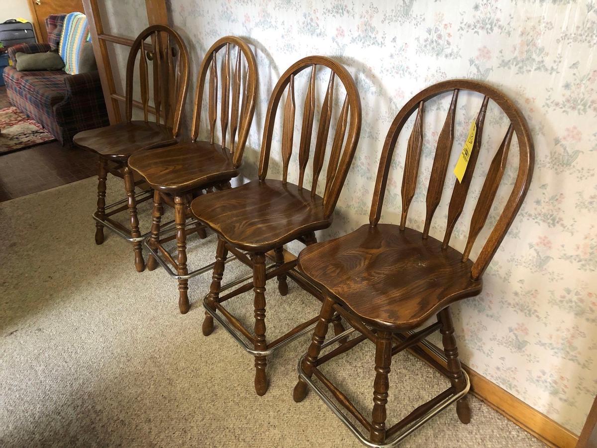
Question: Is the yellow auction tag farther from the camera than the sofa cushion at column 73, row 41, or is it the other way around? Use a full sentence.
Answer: Seen from the camera, of the yellow auction tag and the sofa cushion at column 73, row 41 the further one is the sofa cushion.

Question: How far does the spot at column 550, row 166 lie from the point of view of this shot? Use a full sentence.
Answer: The distance from the camera to the spot at column 550, row 166 is 1.41 metres.

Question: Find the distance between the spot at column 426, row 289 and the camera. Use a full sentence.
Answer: The picture puts the spot at column 426, row 289 at a depth of 1.42 metres.

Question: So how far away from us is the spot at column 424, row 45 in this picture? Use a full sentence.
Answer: The camera sees the spot at column 424, row 45 at a depth of 1.54 metres.

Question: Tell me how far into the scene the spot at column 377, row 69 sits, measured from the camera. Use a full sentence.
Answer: The spot at column 377, row 69 is at a depth of 1.67 metres.

